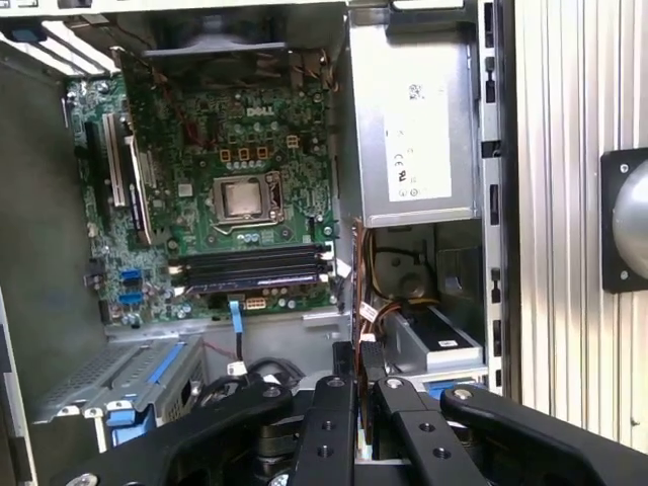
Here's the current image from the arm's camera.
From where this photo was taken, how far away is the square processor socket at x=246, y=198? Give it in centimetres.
About 39.6 cm

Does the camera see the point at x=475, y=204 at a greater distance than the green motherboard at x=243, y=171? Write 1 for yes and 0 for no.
0

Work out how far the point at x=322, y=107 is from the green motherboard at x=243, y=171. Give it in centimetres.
About 10.0 cm

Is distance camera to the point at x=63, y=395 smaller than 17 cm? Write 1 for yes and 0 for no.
0

